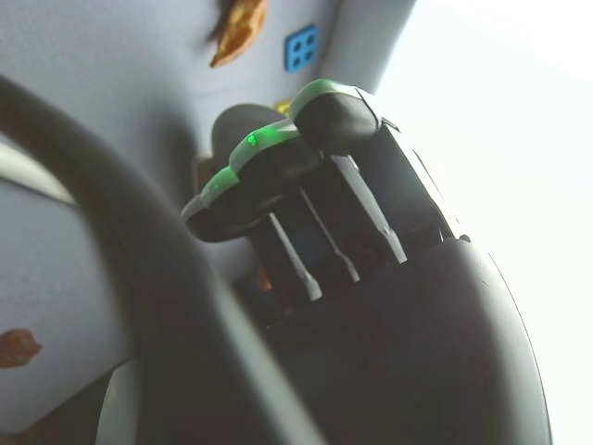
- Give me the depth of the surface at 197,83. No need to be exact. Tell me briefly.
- I'd estimate 29 centimetres.
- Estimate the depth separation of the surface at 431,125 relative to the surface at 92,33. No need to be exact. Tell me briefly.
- by 20 centimetres
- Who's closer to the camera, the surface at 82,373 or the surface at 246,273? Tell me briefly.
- That would be the surface at 82,373.
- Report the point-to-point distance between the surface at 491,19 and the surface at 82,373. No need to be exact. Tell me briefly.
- Just about 83 centimetres.
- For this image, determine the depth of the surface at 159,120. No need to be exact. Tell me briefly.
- The depth is 28 centimetres.
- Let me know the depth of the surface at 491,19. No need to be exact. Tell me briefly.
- I'd estimate 29 centimetres.
